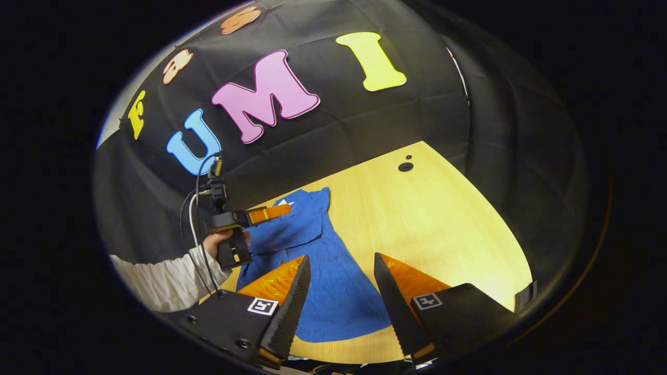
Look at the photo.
Of point column 268, row 178 and point column 387, row 222, the one nearer the lens is point column 387, row 222.
Seen from the camera, point column 250, row 76 lies at a depth of 0.381 m.
The distance from the camera to point column 351, row 181 comes out to 0.629 m.
In this image, the depth of point column 389, row 206 is roughly 0.445 m.
Out of point column 467, row 261 and point column 298, row 221, closest to the camera is point column 467, row 261.
Measured point to point, point column 298, row 221 and point column 351, row 181 are 0.257 m apart.
Going straight from point column 268, row 178 to point column 250, row 76 covers 0.507 m.
distance from point column 387, row 222 to point column 389, row 206 is roughly 0.059 m
